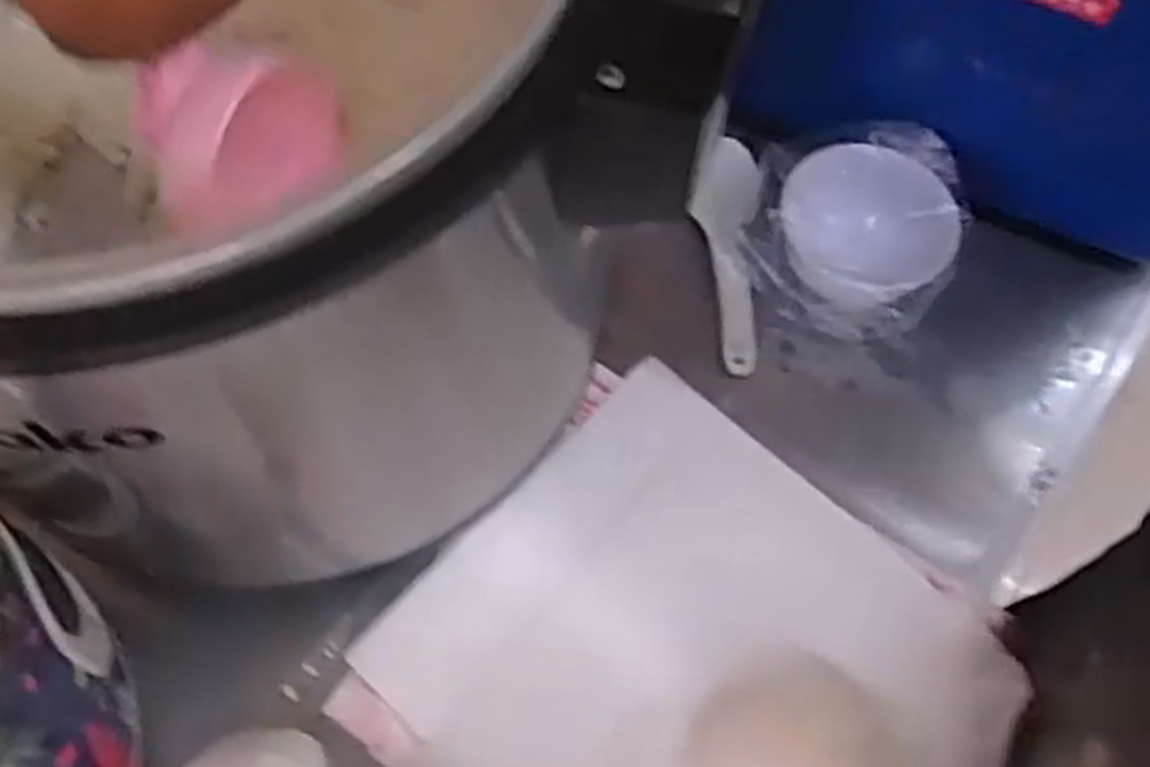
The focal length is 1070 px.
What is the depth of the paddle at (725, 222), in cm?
64.4
